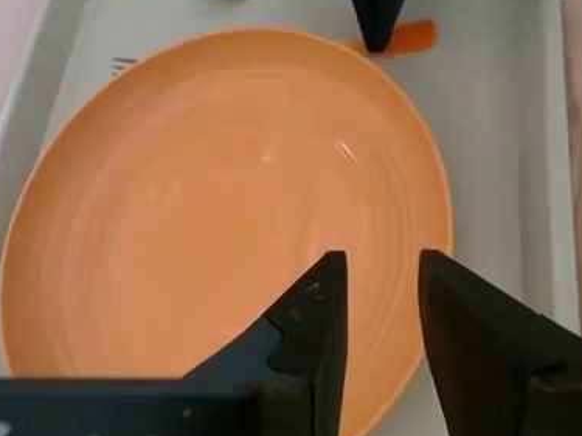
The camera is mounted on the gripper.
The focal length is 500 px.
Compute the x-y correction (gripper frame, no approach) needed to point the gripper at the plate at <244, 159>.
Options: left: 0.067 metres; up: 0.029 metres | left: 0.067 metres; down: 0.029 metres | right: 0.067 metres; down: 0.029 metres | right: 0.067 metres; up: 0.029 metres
left: 0.067 metres; down: 0.029 metres
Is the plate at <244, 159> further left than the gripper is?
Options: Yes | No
Yes
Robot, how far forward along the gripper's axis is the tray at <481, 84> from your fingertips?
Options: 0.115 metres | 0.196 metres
0.196 metres
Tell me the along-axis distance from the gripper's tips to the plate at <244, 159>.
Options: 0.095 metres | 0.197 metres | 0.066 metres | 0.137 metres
0.197 metres
